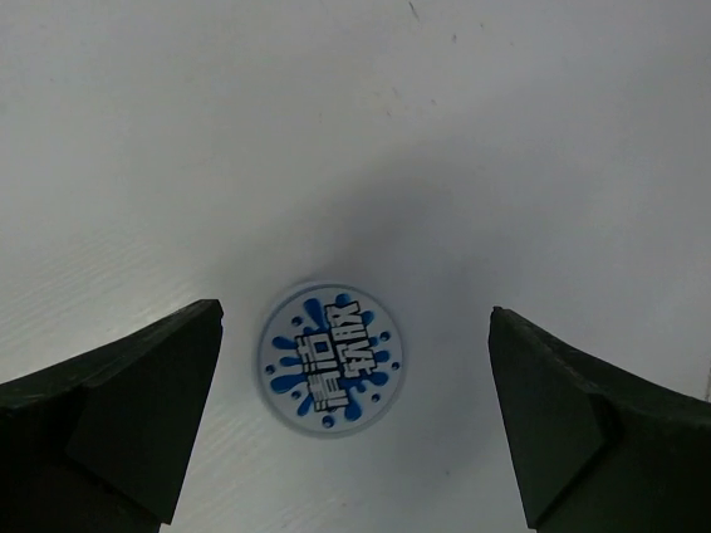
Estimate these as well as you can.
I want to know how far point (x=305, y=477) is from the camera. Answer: 10.4 in
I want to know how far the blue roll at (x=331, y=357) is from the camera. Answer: 7.9 in
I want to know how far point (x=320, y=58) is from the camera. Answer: 10.8 in
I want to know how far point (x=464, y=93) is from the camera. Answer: 11.3 in
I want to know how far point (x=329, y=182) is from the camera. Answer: 10.7 in
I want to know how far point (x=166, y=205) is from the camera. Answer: 10.1 in
